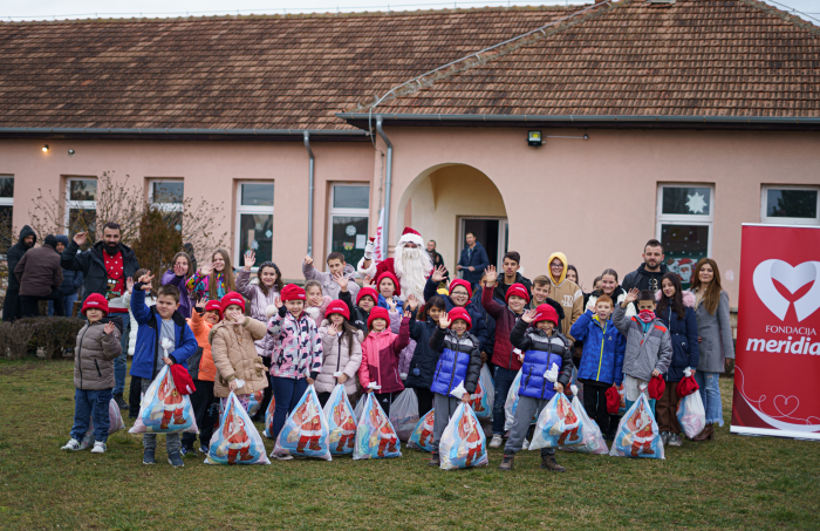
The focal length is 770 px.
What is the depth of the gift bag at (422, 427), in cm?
673.0
